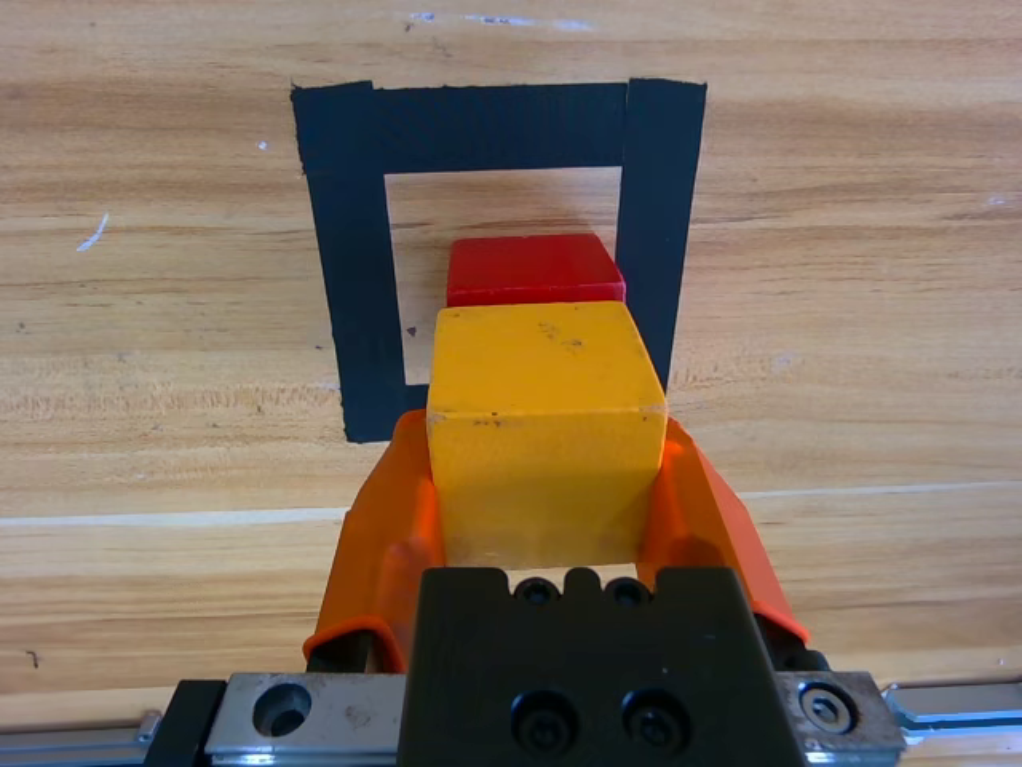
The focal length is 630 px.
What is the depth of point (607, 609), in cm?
7.7
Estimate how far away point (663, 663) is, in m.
0.070
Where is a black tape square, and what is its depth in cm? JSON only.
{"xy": [361, 256], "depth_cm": 17.2}
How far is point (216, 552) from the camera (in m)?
0.222
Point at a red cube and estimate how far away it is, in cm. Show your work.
Position in the image: (534, 272)
Edge pixels: (448, 271), (616, 267)
Size in the image = sqrt((616 - 448)**2 + (271 - 267)**2) = 168 px
Physical size ~ 3.9 cm
Depth = focal length * physical size / size in the image = 630 * 3.9 / 168 = 14.6 cm
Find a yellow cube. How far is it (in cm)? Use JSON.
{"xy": [546, 419], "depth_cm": 11.0}
